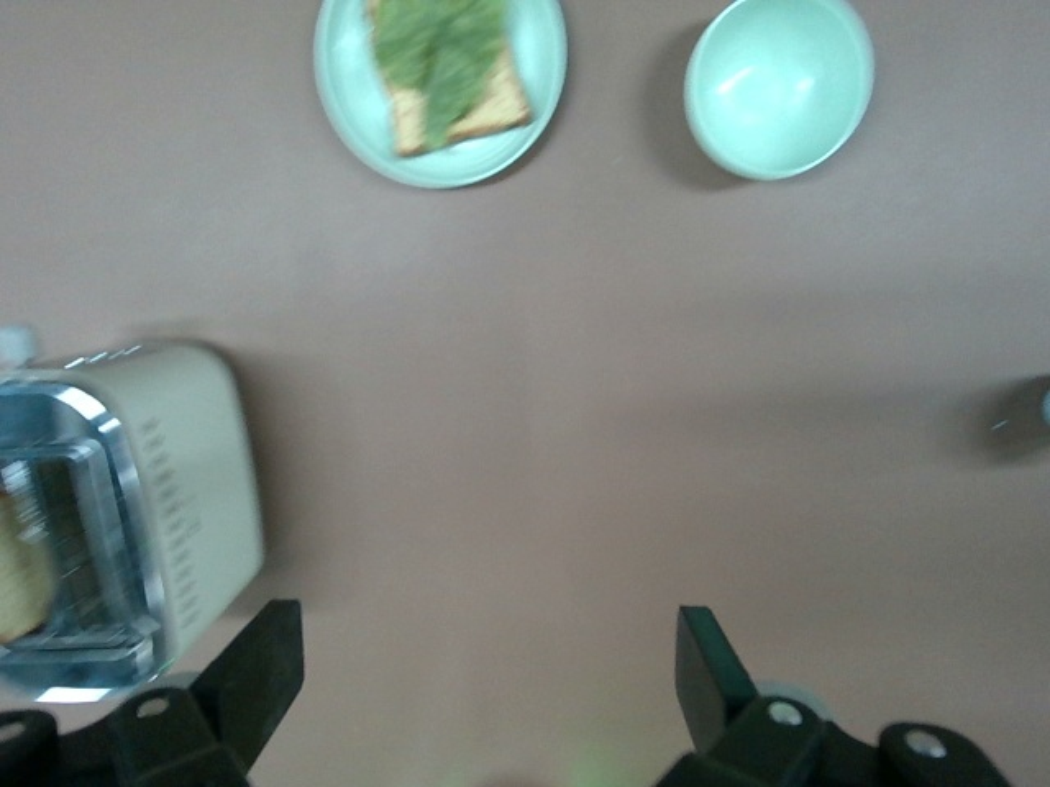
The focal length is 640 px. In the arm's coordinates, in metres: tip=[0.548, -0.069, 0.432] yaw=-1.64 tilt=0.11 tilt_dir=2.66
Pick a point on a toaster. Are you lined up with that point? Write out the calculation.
Toaster: at (133, 533)
Going straight down, the gripper lands at: (540, 377)
Gap right in the picture ≈ -0.283 m
Gap up in the picture ≈ -0.080 m
Picture right, in the arm's axes = (cos(yaw), sin(yaw)) = (cos(-1.64), sin(-1.64)) = (-0.069, -0.998)
Picture up, in the arm's axes = (-sin(yaw), cos(yaw)) = (0.998, -0.069)
Move = gap right · picture right + gap up · picture up = -0.283 · (-0.069, -0.998) + (-0.080) · (0.998, -0.069) = (-0.060, 0.288) m
Goal = tip + move = (0.548, -0.069) + (-0.060, 0.288) = (0.488, 0.219) m
Distance to move = √((-0.060)² + 0.288²) = 0.294 m
Lined up (within 0.02 m)? 0.294 ≥ 0.02, so no
